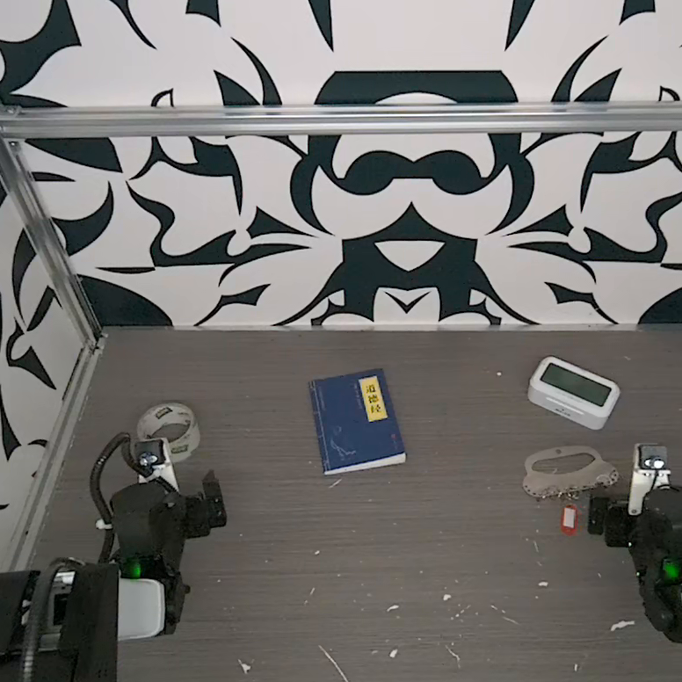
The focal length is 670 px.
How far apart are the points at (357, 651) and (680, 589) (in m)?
0.406
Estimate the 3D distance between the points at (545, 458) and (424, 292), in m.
0.374
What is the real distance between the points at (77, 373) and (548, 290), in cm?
88.2
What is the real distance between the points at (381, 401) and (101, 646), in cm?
67.5
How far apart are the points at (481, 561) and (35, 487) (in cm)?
72.2
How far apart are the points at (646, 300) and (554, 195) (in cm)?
29.9
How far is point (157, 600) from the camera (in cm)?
68.0
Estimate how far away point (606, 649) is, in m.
0.873
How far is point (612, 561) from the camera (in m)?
0.948
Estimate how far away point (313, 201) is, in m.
1.073
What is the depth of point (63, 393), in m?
1.200
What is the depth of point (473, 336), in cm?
124.5
